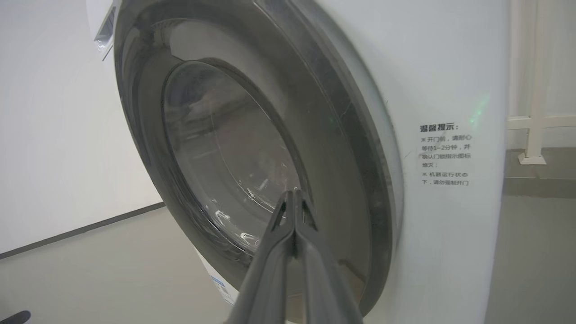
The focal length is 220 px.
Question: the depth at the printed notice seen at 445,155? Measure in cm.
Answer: It's about 13.6cm away.

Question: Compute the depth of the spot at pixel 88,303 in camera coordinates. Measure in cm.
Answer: Roughly 76.5cm.

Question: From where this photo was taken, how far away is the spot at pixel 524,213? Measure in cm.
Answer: It's roughly 60.4cm from the lens.

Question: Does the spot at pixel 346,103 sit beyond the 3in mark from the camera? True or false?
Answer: True.

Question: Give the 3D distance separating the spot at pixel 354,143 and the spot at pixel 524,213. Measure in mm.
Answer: Roughly 828mm in a straight line.

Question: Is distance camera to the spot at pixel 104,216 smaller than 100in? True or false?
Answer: True.

